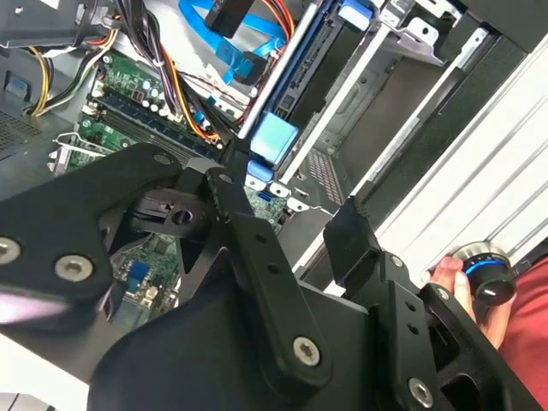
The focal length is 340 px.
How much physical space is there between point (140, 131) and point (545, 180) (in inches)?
17.72

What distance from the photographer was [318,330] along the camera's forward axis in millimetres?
68

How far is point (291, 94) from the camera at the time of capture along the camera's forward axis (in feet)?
0.655

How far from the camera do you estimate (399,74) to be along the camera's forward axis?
0.297m

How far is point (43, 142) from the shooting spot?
31.9 cm

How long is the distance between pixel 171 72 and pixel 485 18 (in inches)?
8.50

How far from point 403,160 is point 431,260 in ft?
0.974

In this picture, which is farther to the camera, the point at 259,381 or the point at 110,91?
the point at 110,91

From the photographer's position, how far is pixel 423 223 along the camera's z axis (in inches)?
16.35

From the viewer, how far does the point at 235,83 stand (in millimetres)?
293

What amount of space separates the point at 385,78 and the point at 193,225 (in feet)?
0.967

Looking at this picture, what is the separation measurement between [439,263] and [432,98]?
311 mm

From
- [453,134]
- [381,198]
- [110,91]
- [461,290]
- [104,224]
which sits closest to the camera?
[104,224]

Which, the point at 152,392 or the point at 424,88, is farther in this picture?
the point at 424,88

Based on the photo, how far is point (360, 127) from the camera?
1.098 ft

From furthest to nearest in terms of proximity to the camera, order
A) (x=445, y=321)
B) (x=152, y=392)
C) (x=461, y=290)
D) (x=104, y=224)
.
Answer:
1. (x=461, y=290)
2. (x=445, y=321)
3. (x=104, y=224)
4. (x=152, y=392)

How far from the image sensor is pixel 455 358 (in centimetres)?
9.6

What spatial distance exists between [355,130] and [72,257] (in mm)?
319

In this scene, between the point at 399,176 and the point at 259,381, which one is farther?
the point at 399,176

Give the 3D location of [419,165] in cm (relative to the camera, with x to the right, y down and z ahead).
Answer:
(8.5, -2.2, 19.5)

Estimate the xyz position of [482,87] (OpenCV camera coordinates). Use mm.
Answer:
(109, -60, 174)

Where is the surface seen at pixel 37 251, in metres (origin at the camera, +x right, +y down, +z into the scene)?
(-0.041, 0.008, 0.059)

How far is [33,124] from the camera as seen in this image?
0.329 meters
